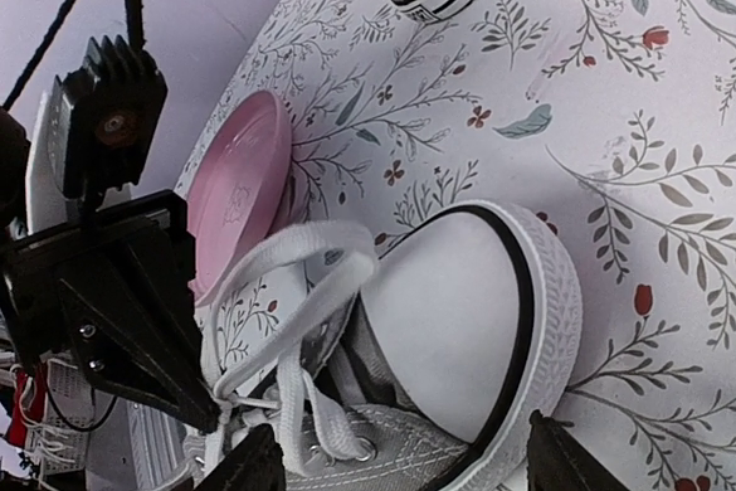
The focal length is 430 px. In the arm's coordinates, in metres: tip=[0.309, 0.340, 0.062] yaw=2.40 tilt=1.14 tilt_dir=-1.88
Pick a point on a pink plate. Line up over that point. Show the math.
Pink plate: pixel (239, 181)
Going straight down, the gripper lands at: (460, 442)
Error right in the picture ≈ -0.235 m
Error up in the picture ≈ 0.219 m
Picture right, in the arm's axes = (cos(yaw), sin(yaw)) = (cos(2.40), sin(2.40)) = (-0.737, 0.675)
Picture up, in the arm's axes = (-sin(yaw), cos(yaw)) = (-0.675, -0.737)
Move = error right × picture right + error up × picture up = -0.235 × (-0.737, 0.675) + 0.219 × (-0.675, -0.737) = (0.025, -0.320) m
Target = tip + move = (0.309, 0.340) + (0.025, -0.320) = (0.334, 0.020) m
Distance to move = √(0.025² + (-0.320)²) = 0.321 m
Already lined up (within 0.02 m)? 0.321 ≥ 0.02, so no
